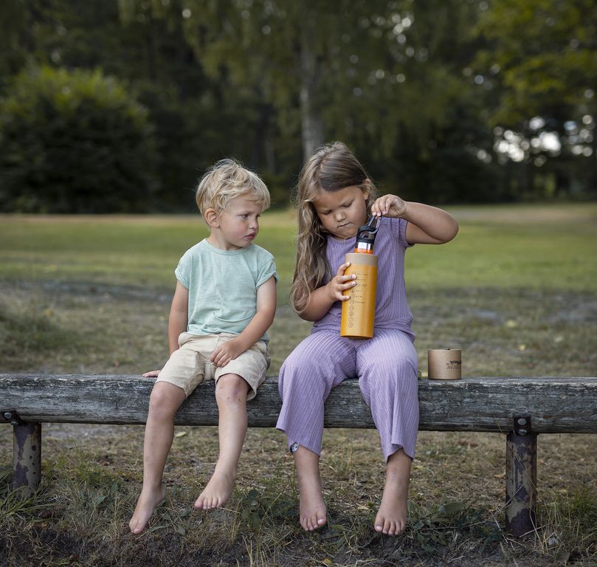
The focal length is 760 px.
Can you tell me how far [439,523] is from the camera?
106 inches

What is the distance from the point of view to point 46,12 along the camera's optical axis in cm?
3534

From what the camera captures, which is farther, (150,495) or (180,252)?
(180,252)

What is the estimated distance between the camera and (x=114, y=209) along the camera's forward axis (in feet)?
83.0

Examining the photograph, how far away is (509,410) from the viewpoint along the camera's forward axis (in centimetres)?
258

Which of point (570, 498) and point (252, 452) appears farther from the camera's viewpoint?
point (252, 452)

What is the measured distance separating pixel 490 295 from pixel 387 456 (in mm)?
6517

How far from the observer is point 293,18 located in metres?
20.1

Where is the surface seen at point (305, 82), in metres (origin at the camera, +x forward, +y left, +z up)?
(22.52, -0.22, 5.99)

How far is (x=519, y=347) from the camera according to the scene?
5984 millimetres

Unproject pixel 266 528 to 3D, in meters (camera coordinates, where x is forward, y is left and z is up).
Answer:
(2.65, 0.11, -0.86)

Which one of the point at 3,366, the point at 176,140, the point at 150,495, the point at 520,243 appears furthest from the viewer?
the point at 176,140

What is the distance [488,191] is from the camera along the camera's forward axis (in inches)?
1588

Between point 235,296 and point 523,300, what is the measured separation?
6097 mm

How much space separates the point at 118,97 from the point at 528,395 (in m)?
24.2

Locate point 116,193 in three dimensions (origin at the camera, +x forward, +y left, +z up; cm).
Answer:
(2542, 611, 304)

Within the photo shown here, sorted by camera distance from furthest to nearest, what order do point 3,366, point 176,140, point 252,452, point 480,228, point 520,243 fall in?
point 176,140 > point 480,228 > point 520,243 > point 3,366 > point 252,452

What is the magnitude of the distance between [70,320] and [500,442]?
3.96 metres

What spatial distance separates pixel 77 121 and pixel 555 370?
21.7 meters

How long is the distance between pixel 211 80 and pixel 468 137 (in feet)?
45.8

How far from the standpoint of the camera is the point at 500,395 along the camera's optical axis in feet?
8.48

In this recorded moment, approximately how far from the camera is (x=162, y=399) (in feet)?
8.72

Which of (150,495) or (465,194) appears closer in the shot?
(150,495)
